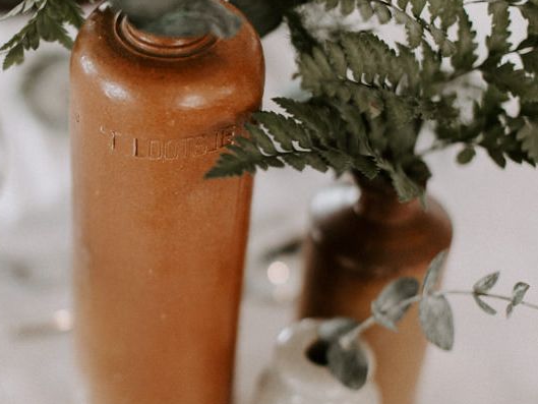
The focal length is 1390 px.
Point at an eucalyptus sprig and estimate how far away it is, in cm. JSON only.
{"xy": [395, 307], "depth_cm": 63.0}
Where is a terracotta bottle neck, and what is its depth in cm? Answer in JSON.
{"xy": [160, 41], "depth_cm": 59.4}
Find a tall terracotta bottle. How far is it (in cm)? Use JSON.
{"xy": [156, 242], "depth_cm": 62.9}
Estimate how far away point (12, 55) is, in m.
0.589
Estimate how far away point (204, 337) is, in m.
0.675
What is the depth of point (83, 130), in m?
0.612
